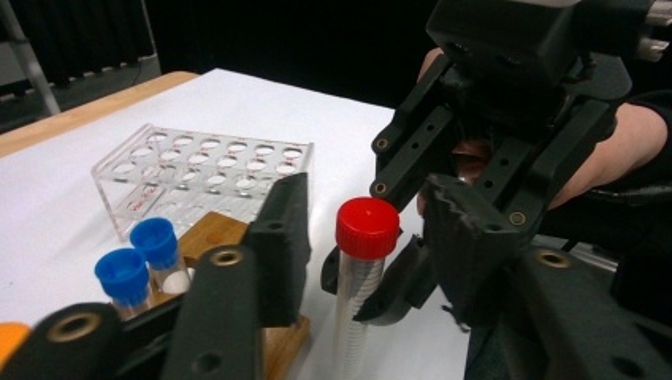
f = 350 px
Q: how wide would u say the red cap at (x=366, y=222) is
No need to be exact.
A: about 2cm
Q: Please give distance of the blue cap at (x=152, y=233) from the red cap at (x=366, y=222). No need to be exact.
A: about 9cm
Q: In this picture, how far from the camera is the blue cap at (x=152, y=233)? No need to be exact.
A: about 14cm
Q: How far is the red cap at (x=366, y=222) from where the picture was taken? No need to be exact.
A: about 11cm
